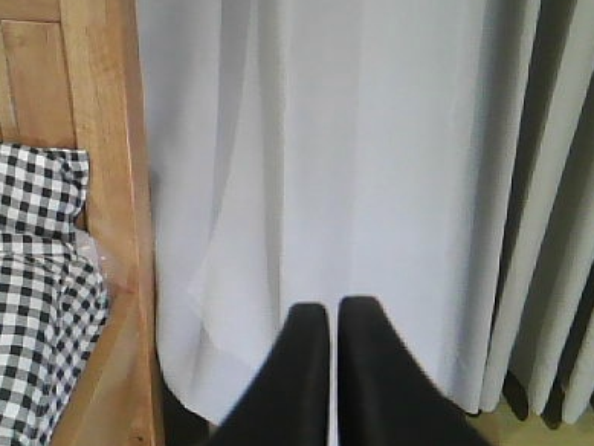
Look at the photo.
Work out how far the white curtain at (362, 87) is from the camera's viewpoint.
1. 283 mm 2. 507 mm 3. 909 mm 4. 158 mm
3.
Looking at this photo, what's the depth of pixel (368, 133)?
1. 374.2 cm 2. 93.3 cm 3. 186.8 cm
2.
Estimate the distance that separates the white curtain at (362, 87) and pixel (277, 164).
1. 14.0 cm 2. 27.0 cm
1.
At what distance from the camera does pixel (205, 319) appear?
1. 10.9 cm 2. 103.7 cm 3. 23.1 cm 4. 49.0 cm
2.
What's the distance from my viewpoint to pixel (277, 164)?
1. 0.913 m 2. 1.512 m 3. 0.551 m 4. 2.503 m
1.
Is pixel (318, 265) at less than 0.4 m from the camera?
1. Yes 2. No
2.
